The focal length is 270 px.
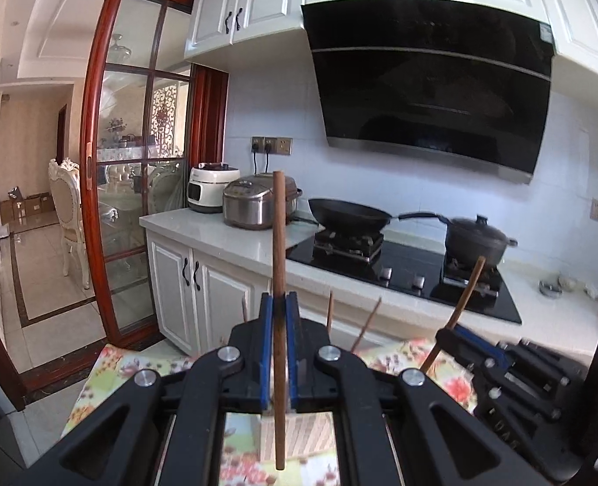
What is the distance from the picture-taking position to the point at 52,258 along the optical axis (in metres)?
2.121

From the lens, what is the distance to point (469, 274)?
727 millimetres

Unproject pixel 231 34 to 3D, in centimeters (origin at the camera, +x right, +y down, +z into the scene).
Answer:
(-28.6, -93.7, 92.0)

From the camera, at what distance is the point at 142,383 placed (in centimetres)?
5.8

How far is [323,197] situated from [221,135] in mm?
765

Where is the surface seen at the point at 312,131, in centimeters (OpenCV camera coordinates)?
(7.2, -55.1, 126.4)

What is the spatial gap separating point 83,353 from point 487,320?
1.946 meters

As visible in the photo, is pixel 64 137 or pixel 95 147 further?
pixel 64 137

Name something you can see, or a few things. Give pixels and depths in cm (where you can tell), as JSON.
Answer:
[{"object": "white perforated utensil basket", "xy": [298, 433], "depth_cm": 28.9}, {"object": "white counter", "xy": [202, 223], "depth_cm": 116.4}, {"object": "floral tablecloth", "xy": [114, 368], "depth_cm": 42.0}, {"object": "wok", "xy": [346, 214], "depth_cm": 84.8}, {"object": "glass sliding door", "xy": [128, 166]}, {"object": "range hood", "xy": [434, 92], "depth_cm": 75.4}]

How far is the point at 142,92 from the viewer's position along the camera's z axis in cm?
110.1

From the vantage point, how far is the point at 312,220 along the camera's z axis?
132.8cm

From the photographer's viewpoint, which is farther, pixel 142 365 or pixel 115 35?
pixel 115 35

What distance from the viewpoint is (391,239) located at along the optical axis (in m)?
1.152

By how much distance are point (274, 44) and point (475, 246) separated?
1.110 meters

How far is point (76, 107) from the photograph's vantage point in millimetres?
2965

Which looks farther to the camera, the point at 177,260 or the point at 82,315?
the point at 82,315

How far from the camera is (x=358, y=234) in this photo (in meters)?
0.904

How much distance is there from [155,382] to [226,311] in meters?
1.004
